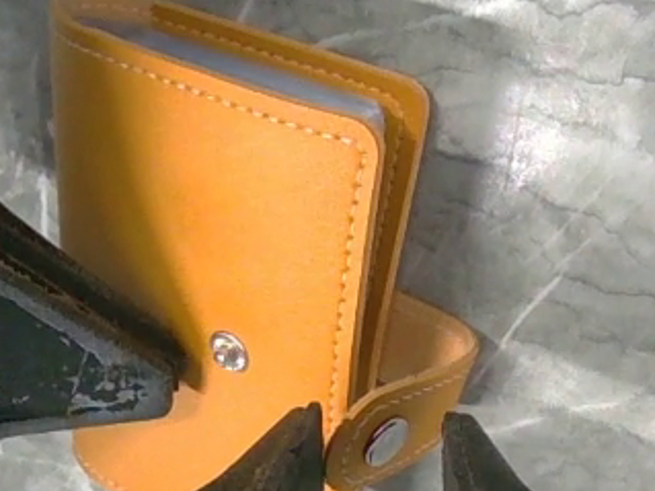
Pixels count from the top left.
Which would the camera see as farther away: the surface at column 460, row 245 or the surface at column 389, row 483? surface at column 389, row 483
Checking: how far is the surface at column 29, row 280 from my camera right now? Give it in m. 0.150
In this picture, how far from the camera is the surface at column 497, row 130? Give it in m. 0.154
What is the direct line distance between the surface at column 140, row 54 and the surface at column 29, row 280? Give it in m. 0.041
